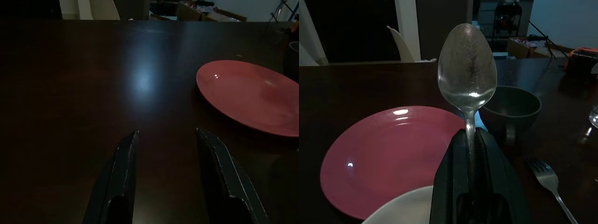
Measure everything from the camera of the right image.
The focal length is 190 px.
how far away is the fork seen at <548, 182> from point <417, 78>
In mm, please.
Approximately 424mm.
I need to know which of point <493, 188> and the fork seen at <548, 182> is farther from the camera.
The fork seen at <548, 182>.
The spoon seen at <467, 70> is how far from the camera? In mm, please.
Approximately 125mm.
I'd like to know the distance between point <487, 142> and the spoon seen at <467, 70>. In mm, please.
Approximately 56mm.
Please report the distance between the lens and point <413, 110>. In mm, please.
Approximately 360mm.
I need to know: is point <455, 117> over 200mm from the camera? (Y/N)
Y.
